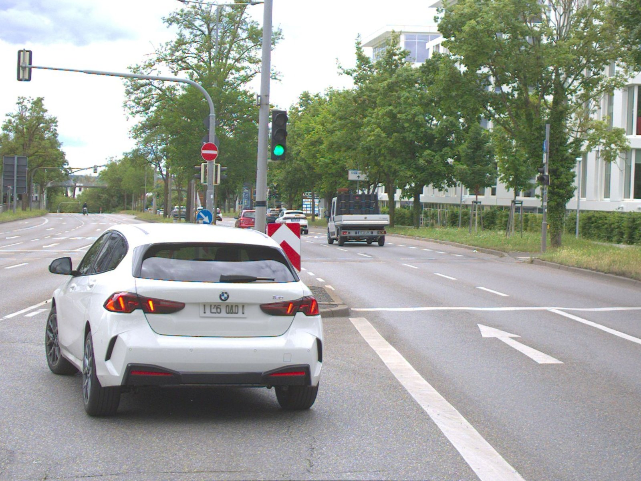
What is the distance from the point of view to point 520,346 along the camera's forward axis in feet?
54.3

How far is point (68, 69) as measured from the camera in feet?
141

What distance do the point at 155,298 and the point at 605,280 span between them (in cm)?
2303

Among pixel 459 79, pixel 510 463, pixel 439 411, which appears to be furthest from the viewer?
pixel 459 79

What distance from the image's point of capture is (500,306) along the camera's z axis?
76.3 feet

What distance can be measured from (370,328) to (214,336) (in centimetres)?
958

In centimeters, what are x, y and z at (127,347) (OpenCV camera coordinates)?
(-134, 74, 955)

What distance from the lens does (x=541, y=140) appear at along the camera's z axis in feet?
162

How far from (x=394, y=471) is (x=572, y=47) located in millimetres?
39701

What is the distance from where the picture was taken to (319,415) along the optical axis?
10192mm

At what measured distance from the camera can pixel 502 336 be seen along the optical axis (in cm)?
1771

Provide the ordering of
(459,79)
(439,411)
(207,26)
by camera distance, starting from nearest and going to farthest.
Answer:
(439,411), (459,79), (207,26)

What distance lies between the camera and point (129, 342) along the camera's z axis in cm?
958

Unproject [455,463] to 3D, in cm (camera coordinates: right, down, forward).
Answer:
(88, 144, 893)

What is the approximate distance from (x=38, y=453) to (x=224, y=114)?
41.0m

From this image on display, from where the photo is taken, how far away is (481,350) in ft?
54.0

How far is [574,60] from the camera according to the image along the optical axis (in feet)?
152

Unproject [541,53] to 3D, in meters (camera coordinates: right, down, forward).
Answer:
(8.12, -6.85, 50.63)

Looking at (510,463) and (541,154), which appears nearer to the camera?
(510,463)

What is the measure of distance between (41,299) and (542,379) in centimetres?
1244

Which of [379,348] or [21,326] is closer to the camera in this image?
[379,348]

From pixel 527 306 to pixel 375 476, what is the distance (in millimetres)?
14880

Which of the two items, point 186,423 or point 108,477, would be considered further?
point 186,423
